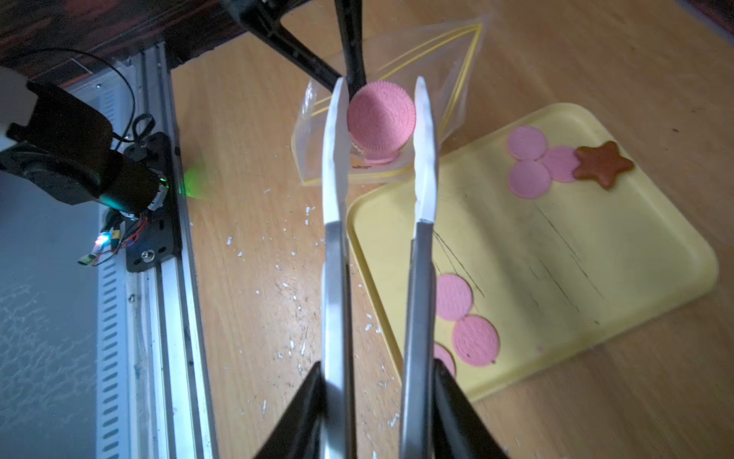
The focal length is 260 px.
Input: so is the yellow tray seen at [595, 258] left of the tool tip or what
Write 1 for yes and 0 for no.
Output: 0
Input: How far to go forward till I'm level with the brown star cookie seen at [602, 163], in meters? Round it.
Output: 0.21 m
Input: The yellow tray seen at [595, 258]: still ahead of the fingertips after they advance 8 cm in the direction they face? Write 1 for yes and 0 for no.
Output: 1
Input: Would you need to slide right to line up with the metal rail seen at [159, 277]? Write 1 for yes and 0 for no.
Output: 0
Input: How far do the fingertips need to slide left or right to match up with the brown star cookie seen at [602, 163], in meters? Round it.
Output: 0.24 m to the right
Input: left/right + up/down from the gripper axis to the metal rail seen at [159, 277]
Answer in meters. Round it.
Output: 0.28 m to the left, 0.11 m down
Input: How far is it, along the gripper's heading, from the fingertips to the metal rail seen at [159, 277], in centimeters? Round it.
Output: 20 cm
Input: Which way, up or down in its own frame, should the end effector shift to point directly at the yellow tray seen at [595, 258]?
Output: down
